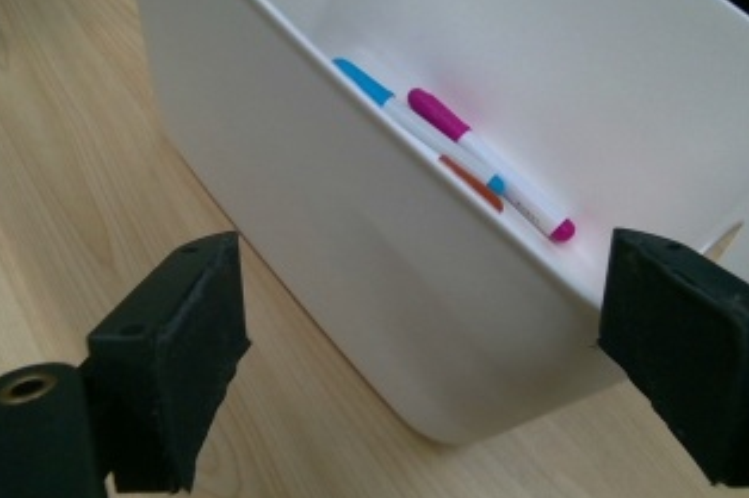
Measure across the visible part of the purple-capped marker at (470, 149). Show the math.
Actual span ≈ 13.4 cm
Edges: (409, 93), (568, 237)
Span in the image = √((568 − 409)² + (237 − 93)²) = 215 px
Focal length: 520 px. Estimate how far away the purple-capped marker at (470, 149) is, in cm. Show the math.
Distance from the camera = focal length × actual span / span in the image = 520 × 13.4 / 215 = 32.4 cm
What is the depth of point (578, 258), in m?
0.31
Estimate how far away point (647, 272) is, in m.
0.08
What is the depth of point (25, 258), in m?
0.23
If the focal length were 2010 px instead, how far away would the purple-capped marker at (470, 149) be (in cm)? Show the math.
Distance from the camera = focal length × actual span / span in the image = 2010 × 13.4 / 215 = 125.3 cm
